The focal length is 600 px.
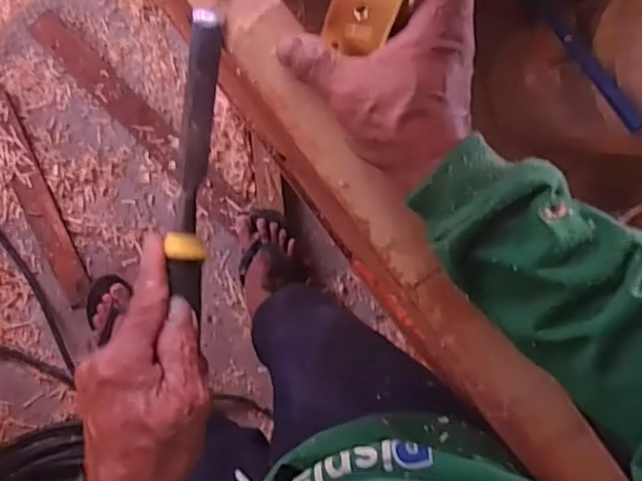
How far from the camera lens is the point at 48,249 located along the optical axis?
1.067m

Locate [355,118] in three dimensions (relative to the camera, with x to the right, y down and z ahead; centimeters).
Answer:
(1.7, -6.5, 32.5)

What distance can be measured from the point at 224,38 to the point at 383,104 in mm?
103

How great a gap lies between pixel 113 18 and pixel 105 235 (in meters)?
0.414

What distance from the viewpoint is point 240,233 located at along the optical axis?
114.3 centimetres

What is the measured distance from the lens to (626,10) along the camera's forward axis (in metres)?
0.925

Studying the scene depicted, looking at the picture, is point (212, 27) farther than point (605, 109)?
No

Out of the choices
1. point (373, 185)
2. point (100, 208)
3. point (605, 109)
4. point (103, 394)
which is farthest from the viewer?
point (100, 208)

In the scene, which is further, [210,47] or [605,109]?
[605,109]

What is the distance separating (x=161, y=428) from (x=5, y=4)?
1050 mm

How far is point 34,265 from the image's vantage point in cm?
106.2

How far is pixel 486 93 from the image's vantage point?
48.99 inches

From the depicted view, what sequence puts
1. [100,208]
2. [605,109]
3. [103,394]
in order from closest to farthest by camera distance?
[103,394], [605,109], [100,208]

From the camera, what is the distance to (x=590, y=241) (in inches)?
12.63

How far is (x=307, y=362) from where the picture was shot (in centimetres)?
64.7

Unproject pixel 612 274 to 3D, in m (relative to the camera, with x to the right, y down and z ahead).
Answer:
(0.131, 0.015, 0.310)

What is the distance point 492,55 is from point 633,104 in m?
0.325

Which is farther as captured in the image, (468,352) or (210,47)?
(468,352)

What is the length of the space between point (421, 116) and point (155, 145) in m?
0.879

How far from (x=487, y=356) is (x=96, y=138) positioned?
35.19 inches

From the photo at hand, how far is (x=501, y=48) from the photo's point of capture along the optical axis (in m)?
1.165

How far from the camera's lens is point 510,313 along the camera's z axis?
0.346 metres

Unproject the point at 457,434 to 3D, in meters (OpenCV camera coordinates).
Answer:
(0.101, 0.150, 0.506)
